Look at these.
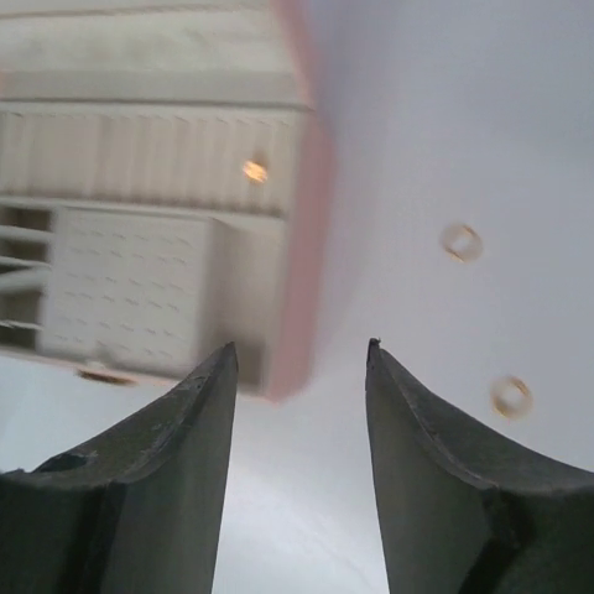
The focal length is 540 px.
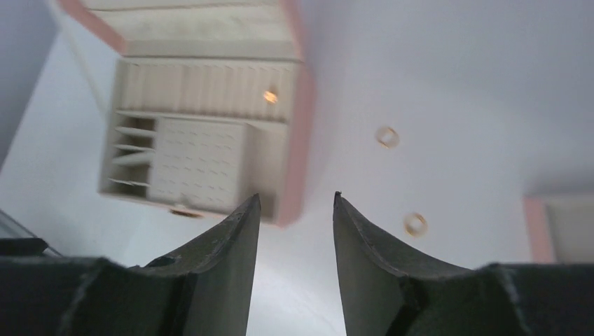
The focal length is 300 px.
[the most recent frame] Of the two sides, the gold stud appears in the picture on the right.
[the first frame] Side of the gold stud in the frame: right.
